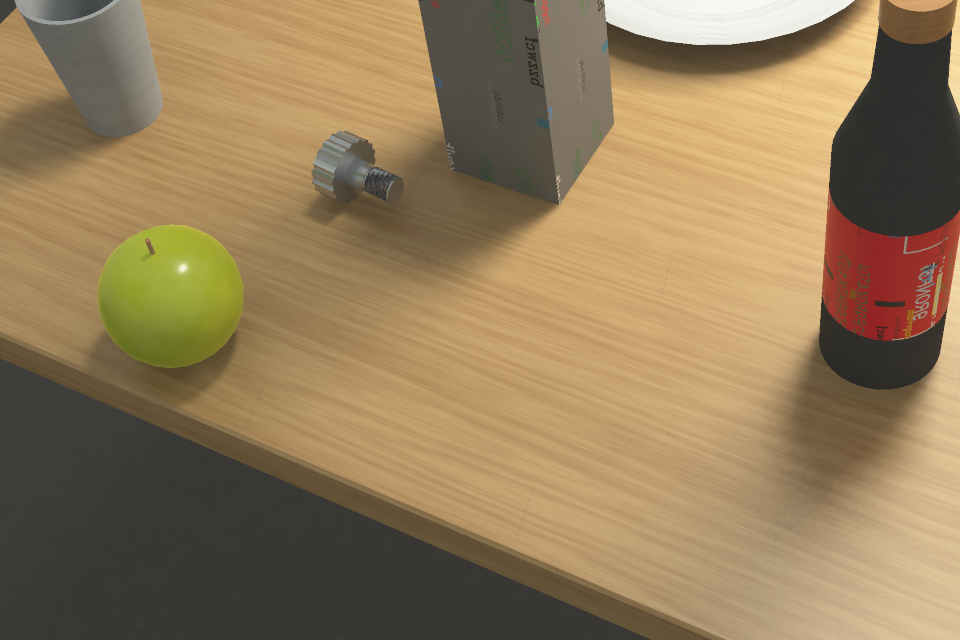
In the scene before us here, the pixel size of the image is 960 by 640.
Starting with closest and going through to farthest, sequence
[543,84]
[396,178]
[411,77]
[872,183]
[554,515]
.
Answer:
1. [872,183]
2. [554,515]
3. [543,84]
4. [396,178]
5. [411,77]

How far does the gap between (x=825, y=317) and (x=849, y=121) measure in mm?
126

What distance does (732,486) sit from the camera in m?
0.783

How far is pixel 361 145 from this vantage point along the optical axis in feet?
2.994

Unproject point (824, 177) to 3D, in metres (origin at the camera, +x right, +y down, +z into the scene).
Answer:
(0.189, -0.078, 0.898)

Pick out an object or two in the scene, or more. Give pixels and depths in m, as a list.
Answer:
- bottle (894,206): 0.703 m

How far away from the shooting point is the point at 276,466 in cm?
84.1

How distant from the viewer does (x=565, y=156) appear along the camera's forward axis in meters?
0.893

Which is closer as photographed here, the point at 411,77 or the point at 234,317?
the point at 234,317

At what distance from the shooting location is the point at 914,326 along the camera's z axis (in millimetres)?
769

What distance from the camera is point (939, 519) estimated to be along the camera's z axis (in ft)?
2.487

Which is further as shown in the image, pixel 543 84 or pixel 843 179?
pixel 543 84

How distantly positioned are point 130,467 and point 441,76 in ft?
3.980

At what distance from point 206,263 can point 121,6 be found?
0.590ft

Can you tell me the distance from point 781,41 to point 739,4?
0.038 m

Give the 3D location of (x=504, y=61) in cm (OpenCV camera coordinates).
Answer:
(1.3, -13.3, 83.9)

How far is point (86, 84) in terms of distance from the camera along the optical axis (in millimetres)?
946

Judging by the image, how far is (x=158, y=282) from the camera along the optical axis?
0.820 metres
